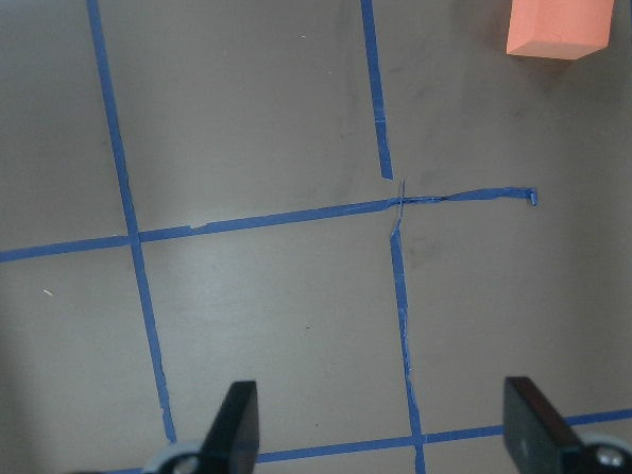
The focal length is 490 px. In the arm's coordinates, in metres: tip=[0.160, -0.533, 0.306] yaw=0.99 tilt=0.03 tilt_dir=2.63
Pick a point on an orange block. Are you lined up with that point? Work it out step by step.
Orange block: at (563, 1)
Where the gripper would land: (358, 258)
Gap right in the picture: about 0.162 m
Gap up in the picture: about 0.207 m
Picture right, in the arm's axes = (cos(yaw), sin(yaw)) = (cos(0.99), sin(0.99)) = (0.549, 0.836)
Picture up, in the arm's axes = (-sin(yaw), cos(yaw)) = (-0.836, 0.549)
Move = gap right * picture right + gap up * picture up = 0.162 * (0.549, 0.836) + 0.207 * (-0.836, 0.549) = (-0.084, 0.249) m
Target = tip + move = (0.160, -0.533) + (-0.084, 0.249) = (0.076, -0.284) m
Length of the move = sqrt((-0.084)^2 + 0.249^2) = 0.263 m
Lined up (within 0.02 m)? 0.263 >= 0.02, so no
